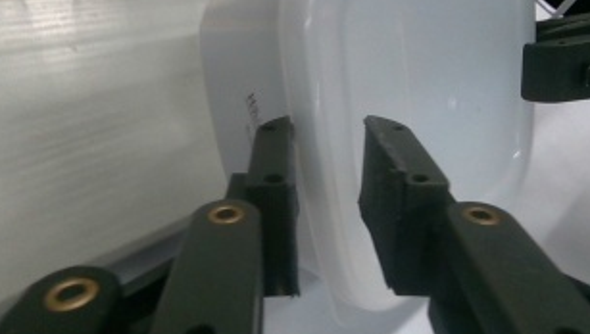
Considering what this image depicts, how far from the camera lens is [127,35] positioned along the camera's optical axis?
0.20 meters

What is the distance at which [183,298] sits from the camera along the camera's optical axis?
5.6cm

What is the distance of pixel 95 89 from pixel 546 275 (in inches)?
6.82

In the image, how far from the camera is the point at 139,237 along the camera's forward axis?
144 mm

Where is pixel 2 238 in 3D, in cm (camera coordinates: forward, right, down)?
(13.0, -9.0, 2.2)

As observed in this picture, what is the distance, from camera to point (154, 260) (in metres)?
0.15

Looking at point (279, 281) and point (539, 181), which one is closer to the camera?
point (279, 281)

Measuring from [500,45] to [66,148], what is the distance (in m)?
0.17

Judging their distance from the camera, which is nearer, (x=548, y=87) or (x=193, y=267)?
(x=193, y=267)

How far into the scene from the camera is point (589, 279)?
8.94 inches

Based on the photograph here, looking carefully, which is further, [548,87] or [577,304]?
[548,87]

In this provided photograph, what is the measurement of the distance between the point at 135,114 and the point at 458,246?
0.14 m

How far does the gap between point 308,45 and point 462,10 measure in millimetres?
78

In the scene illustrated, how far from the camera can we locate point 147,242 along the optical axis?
0.484ft

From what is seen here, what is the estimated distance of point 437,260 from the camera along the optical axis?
0.254 feet

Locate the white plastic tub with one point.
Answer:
(252, 110)

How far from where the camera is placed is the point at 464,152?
17.3cm

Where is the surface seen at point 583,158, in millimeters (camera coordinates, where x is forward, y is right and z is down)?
(301, 212, -6)
